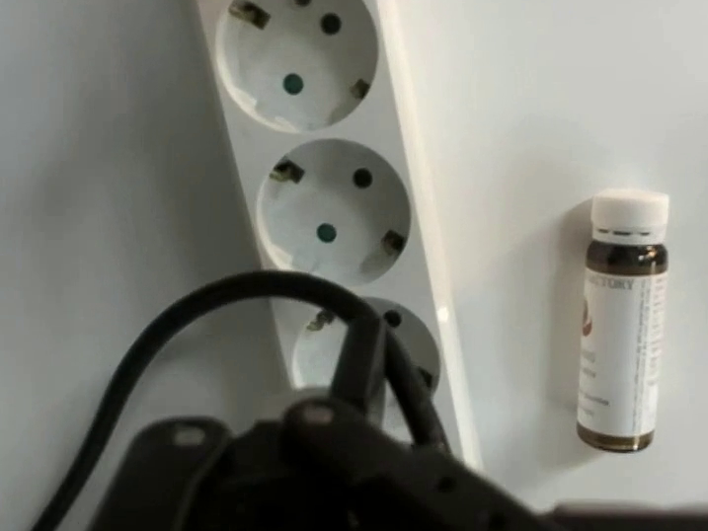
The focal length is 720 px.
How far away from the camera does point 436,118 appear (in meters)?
0.220

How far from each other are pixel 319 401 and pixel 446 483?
34 mm

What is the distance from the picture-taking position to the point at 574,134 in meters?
0.214

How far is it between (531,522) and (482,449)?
0.534ft

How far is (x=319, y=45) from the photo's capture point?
0.197 meters

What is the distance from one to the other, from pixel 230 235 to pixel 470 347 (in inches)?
3.35

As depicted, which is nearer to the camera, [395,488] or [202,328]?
[395,488]

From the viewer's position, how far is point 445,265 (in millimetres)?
226

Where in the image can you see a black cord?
(137,352)

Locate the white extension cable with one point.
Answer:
[319,135]

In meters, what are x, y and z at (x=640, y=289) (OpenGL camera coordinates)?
(0.082, -0.007, -0.200)

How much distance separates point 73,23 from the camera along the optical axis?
9.02 inches

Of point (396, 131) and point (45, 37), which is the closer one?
point (396, 131)

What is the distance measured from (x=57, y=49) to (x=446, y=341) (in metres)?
0.146

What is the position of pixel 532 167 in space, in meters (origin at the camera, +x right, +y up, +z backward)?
(0.055, 0.030, -0.218)

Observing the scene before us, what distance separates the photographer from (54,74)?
9.20 inches

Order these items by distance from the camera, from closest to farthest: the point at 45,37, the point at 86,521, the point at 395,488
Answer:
the point at 395,488, the point at 45,37, the point at 86,521

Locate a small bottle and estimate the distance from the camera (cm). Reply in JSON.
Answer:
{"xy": [622, 342], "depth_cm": 20.5}

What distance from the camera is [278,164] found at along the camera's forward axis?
19.9 centimetres

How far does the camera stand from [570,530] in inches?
3.40
